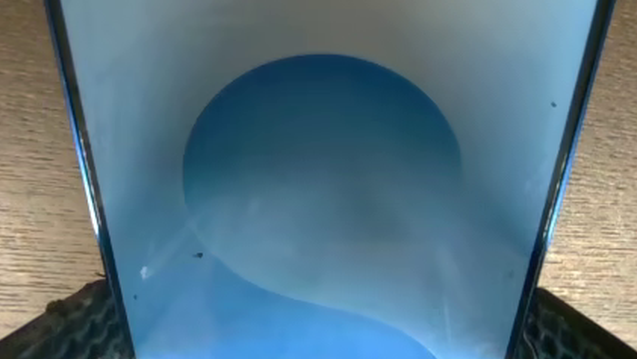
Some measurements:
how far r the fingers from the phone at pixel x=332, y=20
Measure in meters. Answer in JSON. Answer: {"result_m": 0.057}
